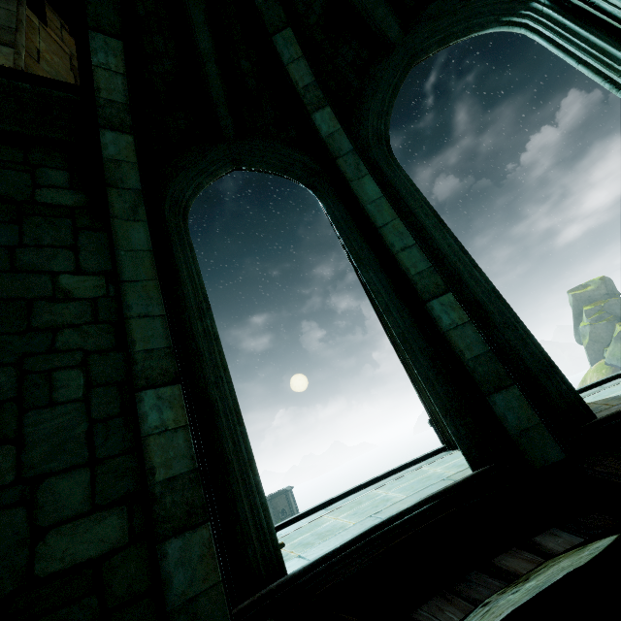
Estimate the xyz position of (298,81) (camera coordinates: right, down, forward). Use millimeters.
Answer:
(-191, -3591, 4879)

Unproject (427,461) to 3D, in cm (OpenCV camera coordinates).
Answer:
(232, 300, 617)

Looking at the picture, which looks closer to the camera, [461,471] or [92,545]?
[92,545]

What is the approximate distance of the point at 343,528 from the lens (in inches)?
146

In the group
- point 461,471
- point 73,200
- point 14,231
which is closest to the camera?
point 14,231

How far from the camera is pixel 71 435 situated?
2453 millimetres

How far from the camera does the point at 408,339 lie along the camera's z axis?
3.94 meters

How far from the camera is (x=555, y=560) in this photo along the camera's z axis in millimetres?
2234

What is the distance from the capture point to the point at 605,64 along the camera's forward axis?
3477 mm

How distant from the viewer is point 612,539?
2188mm

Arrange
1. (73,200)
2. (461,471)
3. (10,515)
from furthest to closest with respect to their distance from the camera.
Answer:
(461,471), (73,200), (10,515)

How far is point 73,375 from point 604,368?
72311mm

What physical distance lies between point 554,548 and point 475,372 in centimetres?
153

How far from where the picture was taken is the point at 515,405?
10.3 ft

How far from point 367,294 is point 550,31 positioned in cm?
462

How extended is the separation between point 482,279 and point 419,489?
2799 millimetres

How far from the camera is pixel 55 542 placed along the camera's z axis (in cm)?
210

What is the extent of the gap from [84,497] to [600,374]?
7166 cm

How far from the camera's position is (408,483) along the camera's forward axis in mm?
4730

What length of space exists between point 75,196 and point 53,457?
2.98 metres

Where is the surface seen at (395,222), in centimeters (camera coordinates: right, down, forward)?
(115, -119, 421)

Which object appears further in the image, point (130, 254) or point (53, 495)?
point (130, 254)
